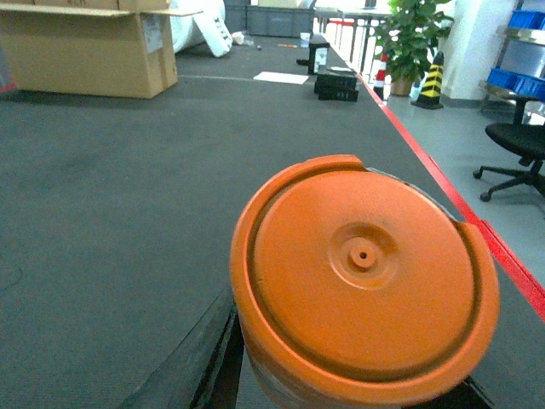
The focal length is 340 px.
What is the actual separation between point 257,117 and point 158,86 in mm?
396

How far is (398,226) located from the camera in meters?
0.065

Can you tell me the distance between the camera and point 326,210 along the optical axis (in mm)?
65

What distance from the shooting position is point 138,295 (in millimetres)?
411

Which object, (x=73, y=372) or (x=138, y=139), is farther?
(x=138, y=139)

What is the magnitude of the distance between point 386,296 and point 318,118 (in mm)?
1016

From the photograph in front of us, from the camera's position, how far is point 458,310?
0.062 meters

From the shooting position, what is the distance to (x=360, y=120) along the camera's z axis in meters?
1.025

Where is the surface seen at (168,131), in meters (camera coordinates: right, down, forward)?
(-0.286, -0.208, 0.879)

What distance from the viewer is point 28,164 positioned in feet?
2.262

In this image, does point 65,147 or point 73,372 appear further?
point 65,147

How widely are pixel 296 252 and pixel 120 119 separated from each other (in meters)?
1.010

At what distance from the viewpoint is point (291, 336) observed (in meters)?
0.065

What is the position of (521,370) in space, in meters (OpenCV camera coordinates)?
(0.255, 0.167, 0.360)

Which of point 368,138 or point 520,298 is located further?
point 368,138

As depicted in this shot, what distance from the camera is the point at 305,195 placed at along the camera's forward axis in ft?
0.218

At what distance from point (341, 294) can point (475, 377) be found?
29 mm

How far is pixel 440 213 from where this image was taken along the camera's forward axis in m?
0.067

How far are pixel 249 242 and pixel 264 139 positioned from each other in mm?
826

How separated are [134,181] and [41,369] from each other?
386 millimetres

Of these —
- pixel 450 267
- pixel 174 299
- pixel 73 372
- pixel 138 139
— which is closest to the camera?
pixel 450 267

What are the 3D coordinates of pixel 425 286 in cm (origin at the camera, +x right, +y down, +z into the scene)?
(2.7, 1.4, 6.3)

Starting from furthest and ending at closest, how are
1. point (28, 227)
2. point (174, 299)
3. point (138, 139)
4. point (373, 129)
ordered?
point (373, 129) > point (138, 139) > point (28, 227) > point (174, 299)
